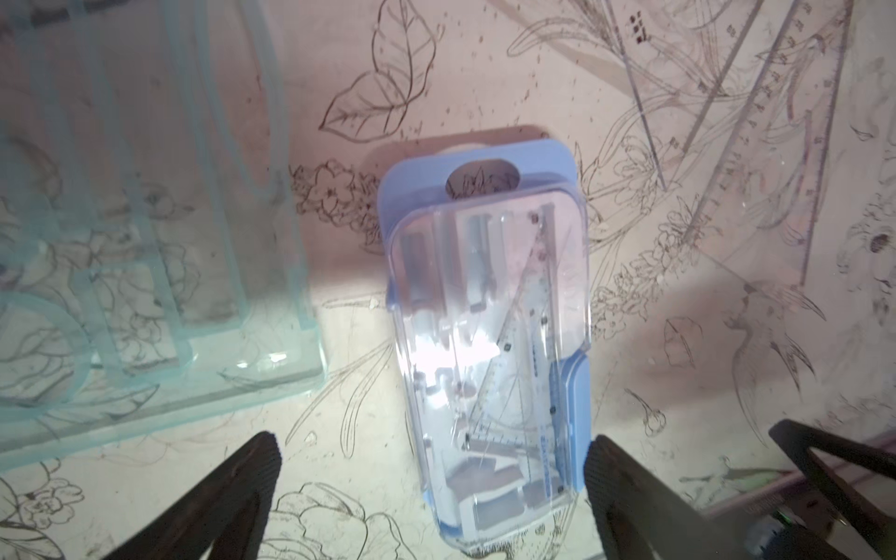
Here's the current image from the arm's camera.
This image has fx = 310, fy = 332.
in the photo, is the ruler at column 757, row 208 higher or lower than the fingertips The ruler at column 757, row 208 is higher in the photo.
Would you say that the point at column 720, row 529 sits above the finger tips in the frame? No.
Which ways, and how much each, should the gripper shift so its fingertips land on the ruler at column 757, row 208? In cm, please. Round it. 23 cm to the right, 3 cm up and 15 cm forward to get there.
